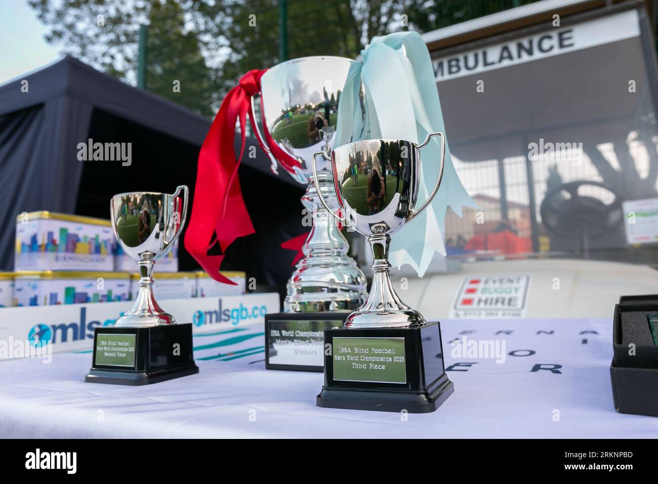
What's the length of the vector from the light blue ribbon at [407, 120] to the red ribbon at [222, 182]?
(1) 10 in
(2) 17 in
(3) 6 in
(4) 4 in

1

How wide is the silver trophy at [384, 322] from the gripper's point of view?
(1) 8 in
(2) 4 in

2

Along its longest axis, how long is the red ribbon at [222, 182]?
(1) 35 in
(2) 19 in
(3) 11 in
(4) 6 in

3

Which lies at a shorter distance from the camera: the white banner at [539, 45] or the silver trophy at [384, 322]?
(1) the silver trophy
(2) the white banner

1

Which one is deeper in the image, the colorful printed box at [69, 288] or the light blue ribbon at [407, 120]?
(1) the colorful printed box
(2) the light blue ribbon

1

